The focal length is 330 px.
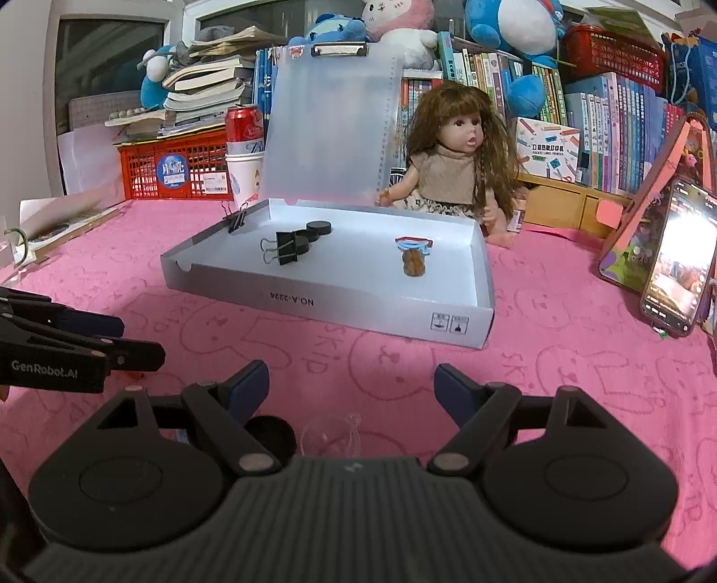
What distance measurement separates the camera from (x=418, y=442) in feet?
0.540

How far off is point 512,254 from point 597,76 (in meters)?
0.408

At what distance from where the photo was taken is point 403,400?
19.3cm

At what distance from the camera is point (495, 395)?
0.274ft

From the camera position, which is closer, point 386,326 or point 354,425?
point 354,425

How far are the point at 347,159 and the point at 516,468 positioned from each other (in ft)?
1.672

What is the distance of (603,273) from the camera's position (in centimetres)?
33.9

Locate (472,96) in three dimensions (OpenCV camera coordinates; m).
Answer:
(0.159, -0.258, 0.382)

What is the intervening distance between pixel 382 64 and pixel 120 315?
0.511 m

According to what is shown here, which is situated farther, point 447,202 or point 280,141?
point 280,141

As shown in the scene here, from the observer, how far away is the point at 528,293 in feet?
1.021

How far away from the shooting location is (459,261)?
0.364 metres

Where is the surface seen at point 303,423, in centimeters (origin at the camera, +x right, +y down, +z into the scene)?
(-2.9, 7.7, 17.5)

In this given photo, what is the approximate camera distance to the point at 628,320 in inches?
10.42

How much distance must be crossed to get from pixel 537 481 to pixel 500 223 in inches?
16.75

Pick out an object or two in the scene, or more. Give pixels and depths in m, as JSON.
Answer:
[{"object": "doll", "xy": [453, 166], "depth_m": 0.442}, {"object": "black disc", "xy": [271, 437], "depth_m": 0.156}, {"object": "binder clip", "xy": [287, 248], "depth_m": 0.343}]

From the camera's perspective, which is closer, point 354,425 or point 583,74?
point 354,425

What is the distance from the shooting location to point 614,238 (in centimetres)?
33.1
